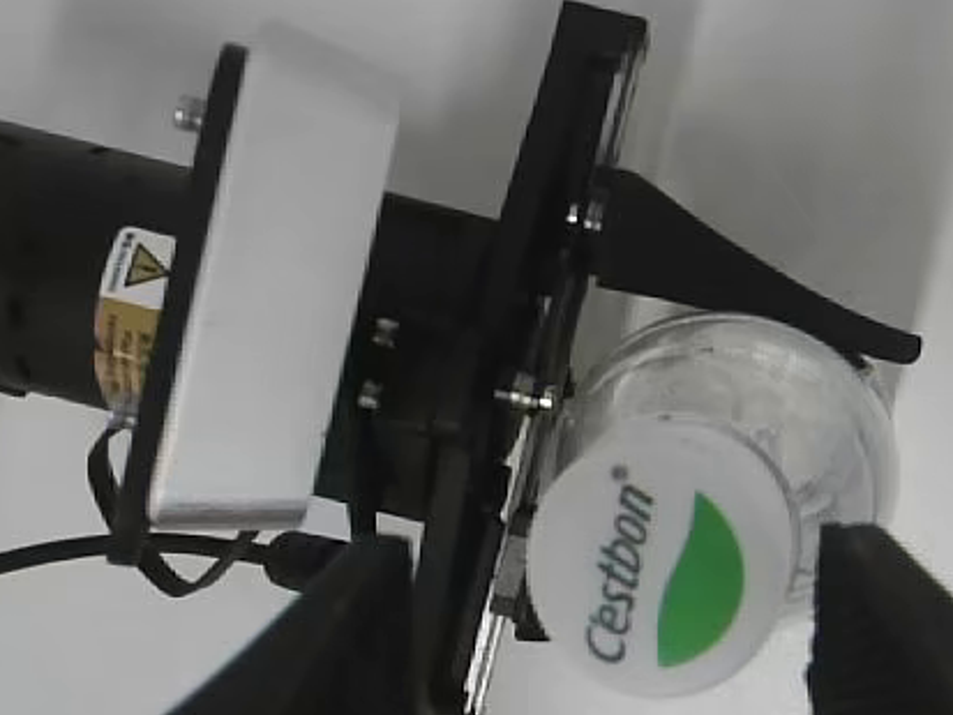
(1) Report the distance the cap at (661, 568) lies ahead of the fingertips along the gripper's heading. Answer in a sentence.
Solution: In the gripper's forward direction, the gap from the tips to the cap at (661, 568) measures 0.3in.
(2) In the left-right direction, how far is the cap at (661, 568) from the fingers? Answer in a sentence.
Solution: The side-to-side move that centers the gripper on the cap at (661, 568) is 0.2in right.
